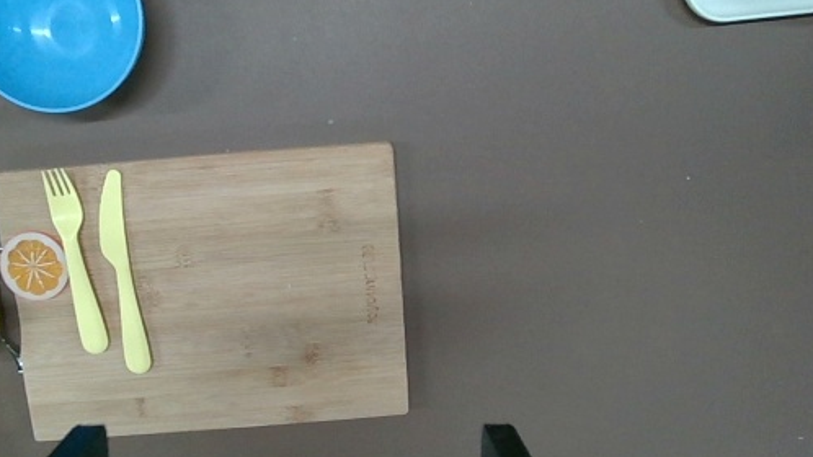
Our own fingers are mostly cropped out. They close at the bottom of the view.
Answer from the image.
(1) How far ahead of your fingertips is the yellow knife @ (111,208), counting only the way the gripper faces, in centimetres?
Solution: 35.7 cm
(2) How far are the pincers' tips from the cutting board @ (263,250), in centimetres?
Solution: 36.6 cm
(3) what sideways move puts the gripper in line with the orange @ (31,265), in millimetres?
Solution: 243 mm left
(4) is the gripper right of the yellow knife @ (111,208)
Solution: yep
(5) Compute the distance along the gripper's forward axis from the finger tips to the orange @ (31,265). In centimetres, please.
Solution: 35.7 cm
